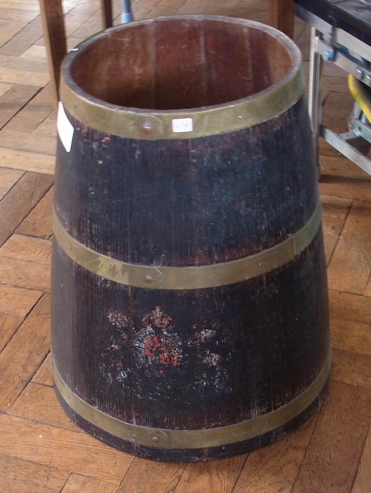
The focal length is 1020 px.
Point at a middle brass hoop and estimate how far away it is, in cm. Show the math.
Position in the image: (189, 272)
Edge pixels: (75, 261), (309, 244)
Apparent span = √((309 - 75)² + (261 - 244)²) = 235 px
Actual span ≈ 32.3 cm
Depth = focal length · actual span / apparent span = 1020 · 32.3 / 235 = 140.2 cm
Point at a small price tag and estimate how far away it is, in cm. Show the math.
Position in the image: (64, 127)
Edge pixels: (59, 101), (68, 152)
Apparent span = √((68 - 59)² + (152 - 101)²) = 52 px
Actual span ≈ 7.1 cm
Depth = focal length · actual span / apparent span = 1020 · 7.1 / 52 = 139.3 cm
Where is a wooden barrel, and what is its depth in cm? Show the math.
Position in the image: (186, 239)
Edge pixels: (180, 19), (193, 459)
Apparent span = √((193 - 180)² + (459 - 19)²) = 440 px
Actual span ≈ 62.2 cm
Depth = focal length · actual span / apparent span = 1020 · 62.2 / 440 = 144.2 cm
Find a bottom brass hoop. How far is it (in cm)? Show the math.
Position in the image: (193, 434)
Edge pixels: (81, 417), (320, 393)
Apparent span = √((320 - 81)² + (417 - 393)²) = 240 px
Actual span ≈ 36.1 cm
Depth = focal length · actual span / apparent span = 1020 · 36.1 / 240 = 153.4 cm
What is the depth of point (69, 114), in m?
1.379
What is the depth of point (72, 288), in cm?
147.5
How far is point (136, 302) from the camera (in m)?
1.411
